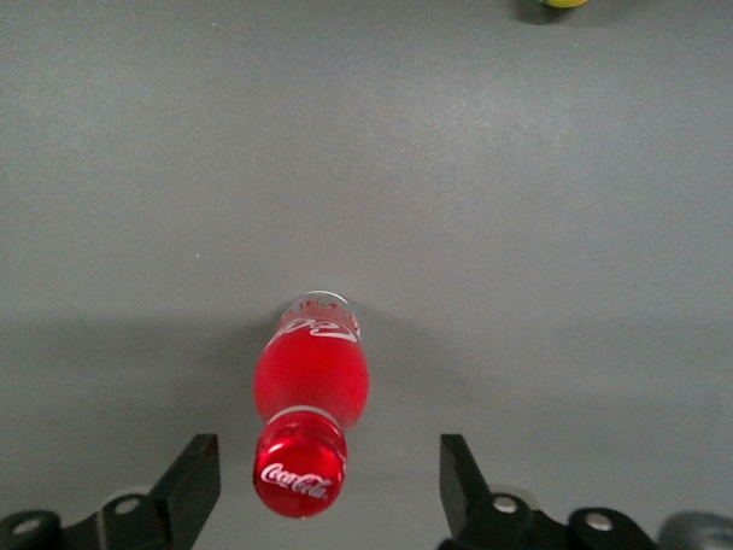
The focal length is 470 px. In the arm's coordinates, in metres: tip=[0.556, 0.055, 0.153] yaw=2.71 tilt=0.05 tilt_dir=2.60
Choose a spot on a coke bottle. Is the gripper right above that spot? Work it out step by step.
Coke bottle: pixel (311, 380)
Where the gripper would land: (323, 449)
Offset right in the image ≈ -0.004 m
Offset up in the image ≈ 0.015 m
Image right, in the arm's axes = (cos(yaw), sin(yaw)) = (cos(2.71), sin(2.71)) = (-0.908, 0.418)
Image up, in the arm's axes = (-sin(yaw), cos(yaw)) = (-0.418, -0.908)
Move = offset right × image right + offset up × image up = -0.004 × (-0.908, 0.418) + 0.015 × (-0.418, -0.908) = (-0.003, -0.015) m
Goal = tip + move = (0.556, 0.055) + (-0.003, -0.015) = (0.553, 0.040) m
Length of the move = √((-0.003)² + (-0.015)²) = 0.015 m
Lined up (within 0.02 m)? 0.015 < 0.02, so yes
